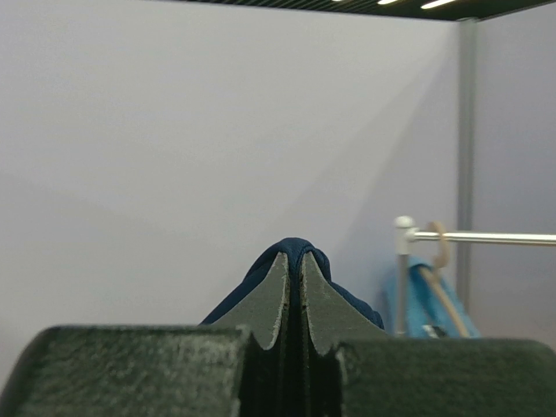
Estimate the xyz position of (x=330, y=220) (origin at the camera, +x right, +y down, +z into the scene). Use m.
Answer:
(0.108, 0.024, 0.757)

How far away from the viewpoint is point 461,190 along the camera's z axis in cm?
97.4

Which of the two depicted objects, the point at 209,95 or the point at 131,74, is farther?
the point at 209,95

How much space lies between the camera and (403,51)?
0.808 m

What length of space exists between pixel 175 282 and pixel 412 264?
1.342 feet

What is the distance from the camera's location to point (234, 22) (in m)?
0.594

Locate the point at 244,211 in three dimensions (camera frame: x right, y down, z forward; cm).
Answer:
(-5.7, 0.5, 64.6)

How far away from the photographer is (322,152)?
0.726 metres

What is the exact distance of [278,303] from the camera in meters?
0.092

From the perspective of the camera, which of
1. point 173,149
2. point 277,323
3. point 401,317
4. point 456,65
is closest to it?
point 277,323

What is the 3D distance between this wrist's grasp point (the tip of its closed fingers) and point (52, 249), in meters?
0.460

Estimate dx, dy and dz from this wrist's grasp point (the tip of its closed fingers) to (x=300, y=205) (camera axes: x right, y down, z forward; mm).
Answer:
(37, -26, 564)

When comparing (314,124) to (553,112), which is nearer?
(314,124)

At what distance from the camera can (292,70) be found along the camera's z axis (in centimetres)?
66.6

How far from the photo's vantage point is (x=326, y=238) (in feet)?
2.482

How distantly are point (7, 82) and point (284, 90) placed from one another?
15.42 inches

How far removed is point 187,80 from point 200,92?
0.025 metres

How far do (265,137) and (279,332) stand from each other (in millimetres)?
597

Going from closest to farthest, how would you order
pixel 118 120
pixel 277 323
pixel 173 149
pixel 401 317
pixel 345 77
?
pixel 277 323 → pixel 118 120 → pixel 173 149 → pixel 401 317 → pixel 345 77

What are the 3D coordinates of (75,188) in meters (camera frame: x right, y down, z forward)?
(-0.264, -0.026, 0.503)

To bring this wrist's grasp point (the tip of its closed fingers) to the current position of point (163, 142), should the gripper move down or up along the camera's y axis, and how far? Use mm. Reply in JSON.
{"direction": "up", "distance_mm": 116}

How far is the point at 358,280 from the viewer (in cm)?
81.7

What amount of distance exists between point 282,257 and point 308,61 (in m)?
0.620

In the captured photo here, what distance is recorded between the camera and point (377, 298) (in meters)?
0.858

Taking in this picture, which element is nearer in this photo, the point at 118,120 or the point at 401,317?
the point at 118,120

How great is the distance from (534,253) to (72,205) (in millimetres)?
968

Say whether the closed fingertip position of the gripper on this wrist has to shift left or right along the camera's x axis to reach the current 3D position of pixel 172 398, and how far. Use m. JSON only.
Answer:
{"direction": "left", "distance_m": 0.016}
